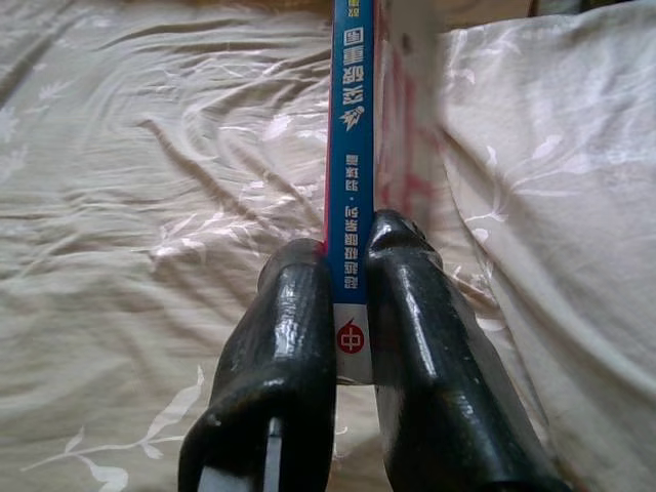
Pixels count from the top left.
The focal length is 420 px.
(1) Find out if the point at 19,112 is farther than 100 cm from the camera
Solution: nope
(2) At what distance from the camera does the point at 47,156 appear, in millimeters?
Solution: 570 mm
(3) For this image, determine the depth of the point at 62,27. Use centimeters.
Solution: 79.8 cm
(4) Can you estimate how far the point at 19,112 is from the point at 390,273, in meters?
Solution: 0.766 m
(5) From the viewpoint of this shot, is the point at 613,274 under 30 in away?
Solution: yep
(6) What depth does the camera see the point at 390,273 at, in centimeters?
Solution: 7.4 cm
